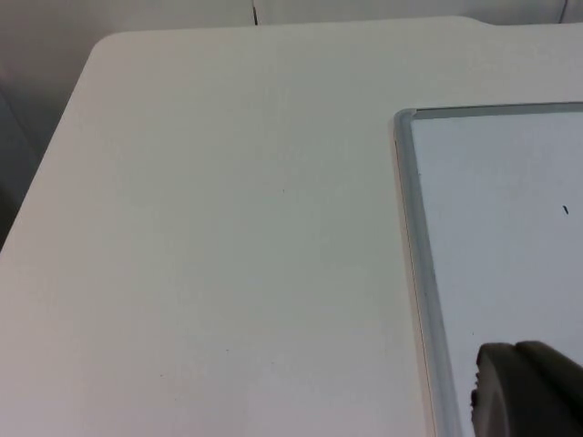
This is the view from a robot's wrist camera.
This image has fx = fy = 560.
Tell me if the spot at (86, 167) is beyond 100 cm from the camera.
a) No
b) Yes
a)
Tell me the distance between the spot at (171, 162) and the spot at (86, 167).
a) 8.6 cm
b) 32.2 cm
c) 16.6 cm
a)
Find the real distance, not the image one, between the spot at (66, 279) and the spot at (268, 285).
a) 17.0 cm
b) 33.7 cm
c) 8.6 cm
a)
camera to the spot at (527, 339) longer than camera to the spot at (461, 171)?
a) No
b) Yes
a)
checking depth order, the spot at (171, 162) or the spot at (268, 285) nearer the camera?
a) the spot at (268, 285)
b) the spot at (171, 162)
a)
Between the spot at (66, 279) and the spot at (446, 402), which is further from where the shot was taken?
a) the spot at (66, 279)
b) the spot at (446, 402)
a)
